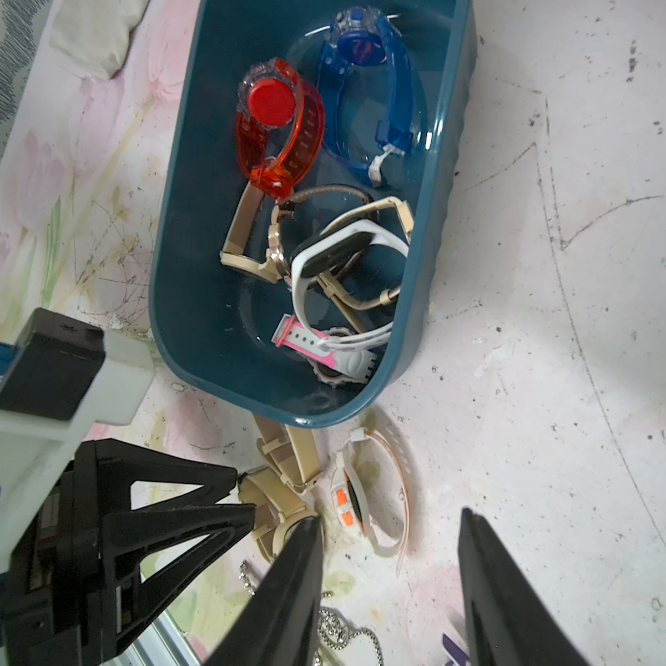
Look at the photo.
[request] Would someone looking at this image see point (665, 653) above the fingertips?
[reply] No.
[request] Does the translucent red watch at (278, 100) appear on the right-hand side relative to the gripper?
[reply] No.
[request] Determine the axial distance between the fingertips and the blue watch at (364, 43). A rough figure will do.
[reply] 19 cm.
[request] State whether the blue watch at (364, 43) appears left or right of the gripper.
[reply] Left.
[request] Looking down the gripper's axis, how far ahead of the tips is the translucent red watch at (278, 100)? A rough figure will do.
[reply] 21 cm.
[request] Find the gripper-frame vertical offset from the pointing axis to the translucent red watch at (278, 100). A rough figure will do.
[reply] 10 cm up.
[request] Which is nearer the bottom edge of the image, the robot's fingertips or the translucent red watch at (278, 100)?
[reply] The robot's fingertips.
